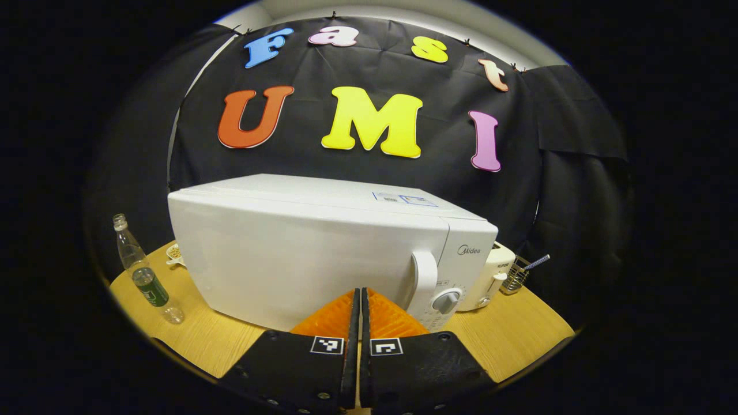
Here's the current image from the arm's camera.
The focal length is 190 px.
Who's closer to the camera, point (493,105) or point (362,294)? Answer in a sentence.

In this photo, of point (493,105) and point (362,294), the one closer to the camera is point (362,294).

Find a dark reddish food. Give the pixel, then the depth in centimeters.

I'd need a view that shows the dark reddish food, and this one doesn't.

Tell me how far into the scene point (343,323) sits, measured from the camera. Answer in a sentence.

The z-distance from the camera to point (343,323) is 9.3 cm.

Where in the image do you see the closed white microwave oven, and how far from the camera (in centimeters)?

(322,254), 15.1 cm

